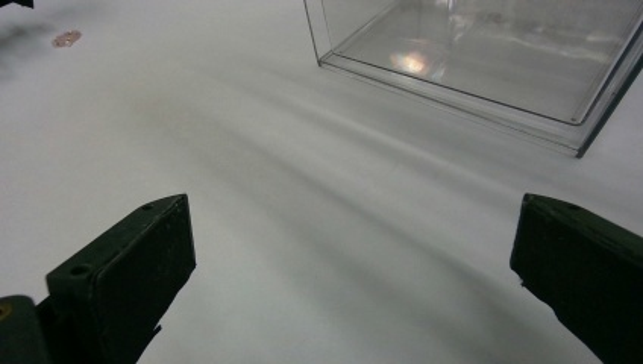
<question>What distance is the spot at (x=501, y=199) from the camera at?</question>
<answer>0.133 m</answer>
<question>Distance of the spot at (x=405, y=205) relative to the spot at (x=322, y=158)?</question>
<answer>0.049 m</answer>
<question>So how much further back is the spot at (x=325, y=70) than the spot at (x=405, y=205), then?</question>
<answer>0.076 m</answer>
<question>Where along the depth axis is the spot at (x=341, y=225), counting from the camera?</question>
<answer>0.140 m</answer>
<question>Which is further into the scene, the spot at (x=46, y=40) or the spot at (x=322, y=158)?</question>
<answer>the spot at (x=46, y=40)</answer>
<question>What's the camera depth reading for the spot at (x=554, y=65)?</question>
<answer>0.175 m</answer>
